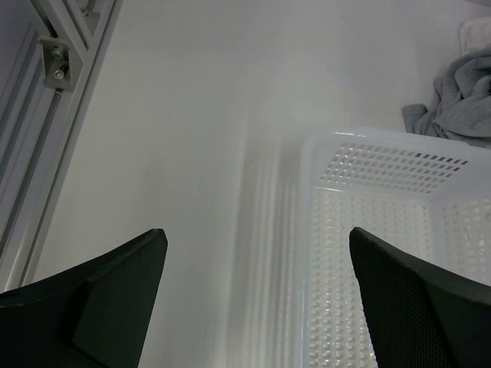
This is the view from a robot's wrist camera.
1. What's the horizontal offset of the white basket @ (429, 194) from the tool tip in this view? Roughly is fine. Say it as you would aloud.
right: two hundred forty-three millimetres
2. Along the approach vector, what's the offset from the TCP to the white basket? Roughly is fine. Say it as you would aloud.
two hundred two millimetres
